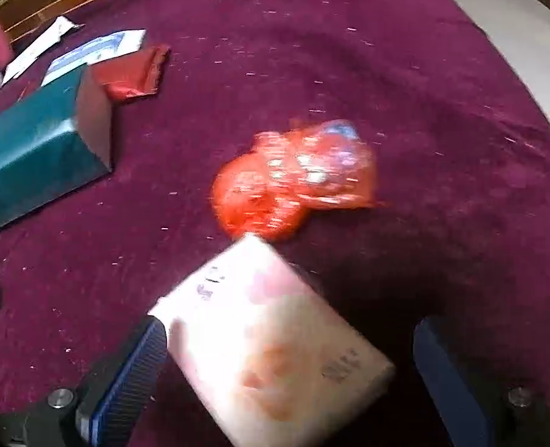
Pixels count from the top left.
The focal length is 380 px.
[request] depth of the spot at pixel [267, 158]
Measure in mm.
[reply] 155 millimetres.
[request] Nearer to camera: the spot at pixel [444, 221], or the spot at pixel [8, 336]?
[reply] The spot at pixel [444, 221].
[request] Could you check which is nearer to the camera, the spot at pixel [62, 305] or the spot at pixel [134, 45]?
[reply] The spot at pixel [62, 305].
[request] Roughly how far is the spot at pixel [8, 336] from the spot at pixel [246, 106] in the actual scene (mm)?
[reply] 205 millimetres.
